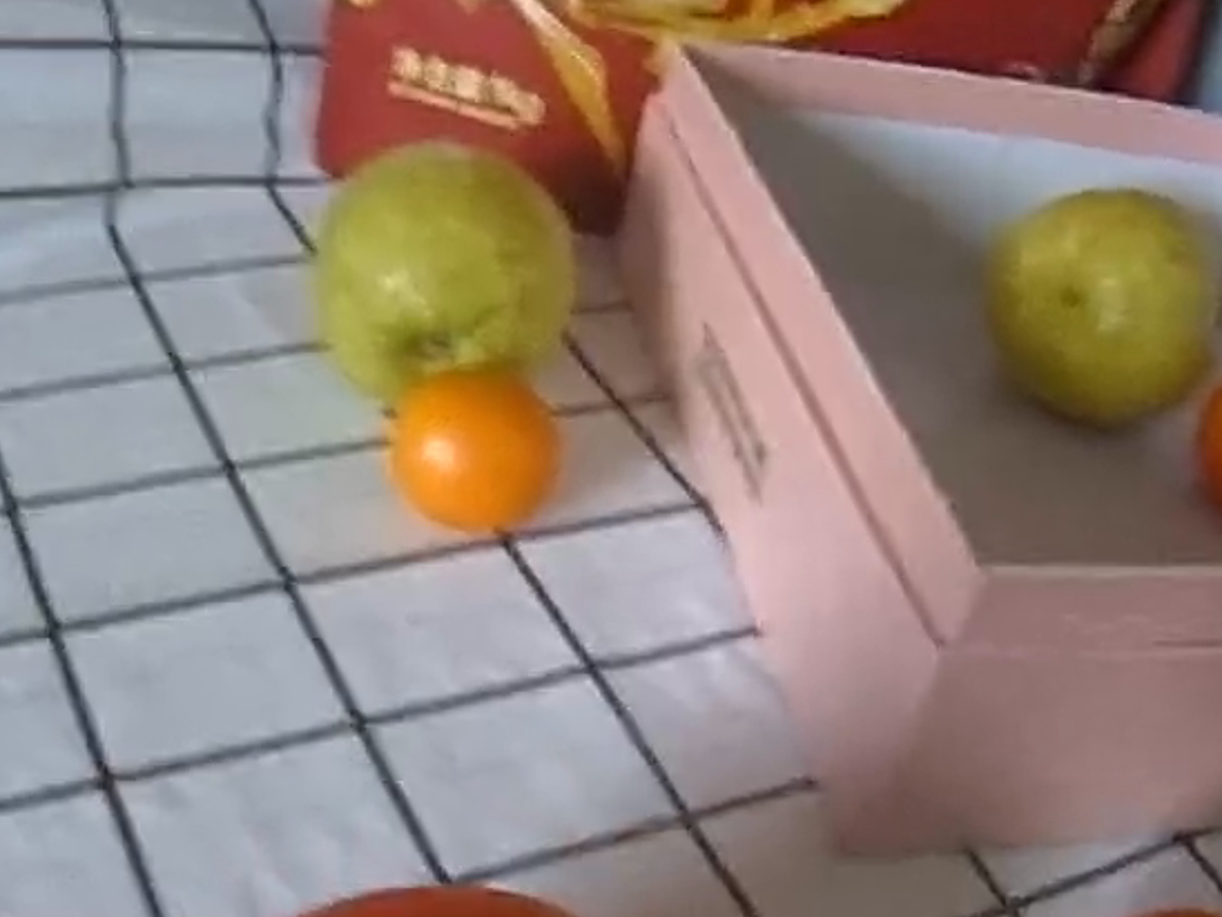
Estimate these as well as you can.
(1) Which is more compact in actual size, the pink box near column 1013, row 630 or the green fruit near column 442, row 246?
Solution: green fruit
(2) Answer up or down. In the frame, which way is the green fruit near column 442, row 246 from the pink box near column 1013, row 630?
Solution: up
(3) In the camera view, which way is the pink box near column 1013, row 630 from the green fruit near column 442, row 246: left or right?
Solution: right
